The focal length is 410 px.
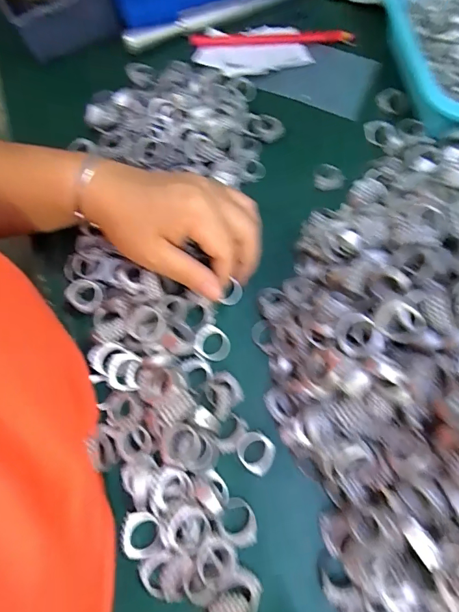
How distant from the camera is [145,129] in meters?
0.354

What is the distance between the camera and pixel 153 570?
0.874 ft

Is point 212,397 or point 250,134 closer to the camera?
point 212,397

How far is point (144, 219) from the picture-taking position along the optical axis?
0.850 ft

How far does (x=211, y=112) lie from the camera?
13.48 inches

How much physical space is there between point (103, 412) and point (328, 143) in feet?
0.943

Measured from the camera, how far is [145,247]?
0.885 feet

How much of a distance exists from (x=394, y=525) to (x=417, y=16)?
362 mm

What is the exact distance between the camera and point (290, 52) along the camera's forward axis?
394 millimetres

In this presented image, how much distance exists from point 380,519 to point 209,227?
0.198 m

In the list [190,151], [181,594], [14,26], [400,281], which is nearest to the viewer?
[400,281]

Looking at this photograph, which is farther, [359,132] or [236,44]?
[236,44]

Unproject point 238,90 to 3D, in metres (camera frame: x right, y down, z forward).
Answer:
(0.008, -0.205, 0.374)

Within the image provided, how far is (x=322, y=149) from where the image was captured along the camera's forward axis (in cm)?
35.4

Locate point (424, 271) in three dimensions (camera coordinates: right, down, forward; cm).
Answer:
(11.4, -2.0, 23.2)

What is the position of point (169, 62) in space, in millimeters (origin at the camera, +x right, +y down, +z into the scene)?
(-61, -246, 400)

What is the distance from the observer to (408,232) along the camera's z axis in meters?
0.238

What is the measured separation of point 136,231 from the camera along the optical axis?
0.265 meters

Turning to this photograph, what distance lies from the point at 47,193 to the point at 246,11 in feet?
0.965

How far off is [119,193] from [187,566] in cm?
22.8

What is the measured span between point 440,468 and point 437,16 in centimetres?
33.4

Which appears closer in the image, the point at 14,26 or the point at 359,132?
the point at 359,132

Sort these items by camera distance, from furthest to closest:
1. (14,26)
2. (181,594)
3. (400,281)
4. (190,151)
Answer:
1. (14,26)
2. (190,151)
3. (181,594)
4. (400,281)
